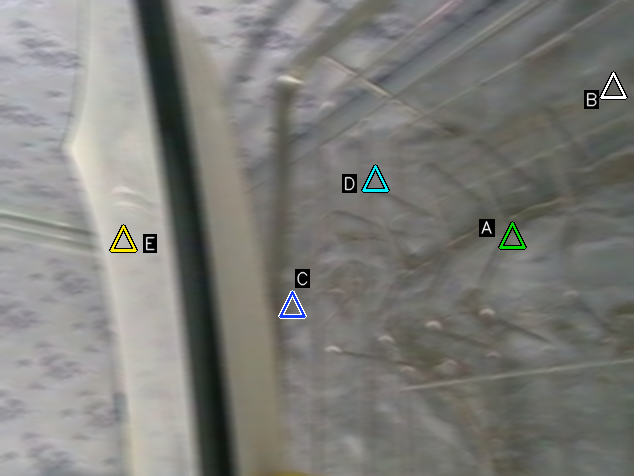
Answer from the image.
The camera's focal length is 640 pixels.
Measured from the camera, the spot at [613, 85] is 35 cm away.
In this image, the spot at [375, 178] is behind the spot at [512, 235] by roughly 12 cm.
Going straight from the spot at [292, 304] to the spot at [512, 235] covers 22 cm.
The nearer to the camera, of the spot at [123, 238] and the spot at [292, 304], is the spot at [123, 238].
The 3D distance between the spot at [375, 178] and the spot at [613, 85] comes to 18 cm.
